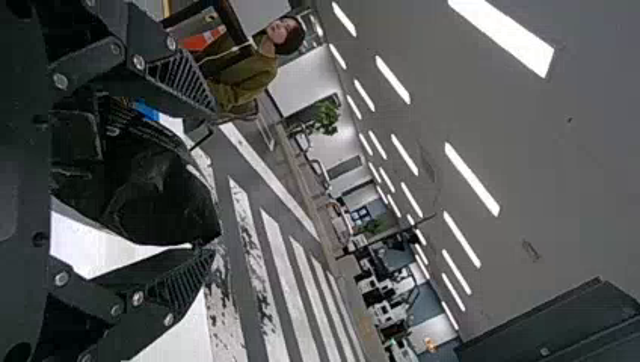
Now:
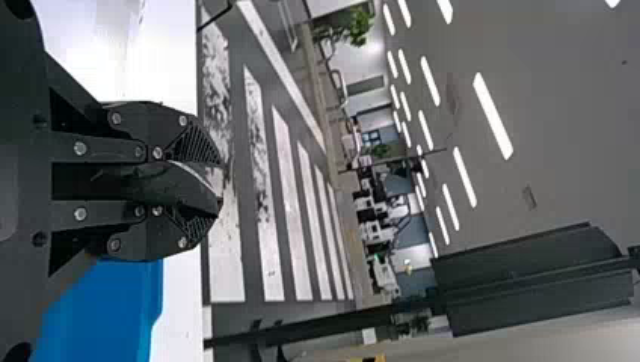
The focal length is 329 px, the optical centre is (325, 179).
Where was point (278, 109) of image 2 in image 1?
[266, 209]
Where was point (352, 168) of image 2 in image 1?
[349, 251]
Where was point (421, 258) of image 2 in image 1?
[441, 332]
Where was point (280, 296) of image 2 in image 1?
out of view
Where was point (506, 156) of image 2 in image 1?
[495, 213]
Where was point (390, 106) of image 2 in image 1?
[372, 181]
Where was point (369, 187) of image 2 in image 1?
[369, 267]
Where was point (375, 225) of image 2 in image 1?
[384, 306]
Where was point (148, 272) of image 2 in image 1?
out of view
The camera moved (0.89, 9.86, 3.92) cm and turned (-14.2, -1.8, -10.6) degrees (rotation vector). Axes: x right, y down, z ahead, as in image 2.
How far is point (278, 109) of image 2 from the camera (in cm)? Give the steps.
Match in image 1: (266, 209)
Lens distortion: small
With the camera's turn undone = (266, 209) rotated by (14.2, 1.8, 10.6) degrees = (279, 117)
Parallax in y = 117 - 109 = 8 px, too small to triangulate
Depth by eye ≈ 411.8 cm
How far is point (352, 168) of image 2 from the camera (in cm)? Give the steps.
Match in image 1: (349, 251)
Lens distortion: small
With the camera's turn undone = (349, 251) rotated by (14.2, 1.8, 10.6) degrees = (353, 173)
Parallax in y = 173 - 168 = 5 px, too small to triangulate
Depth by eye ≈ 744.0 cm
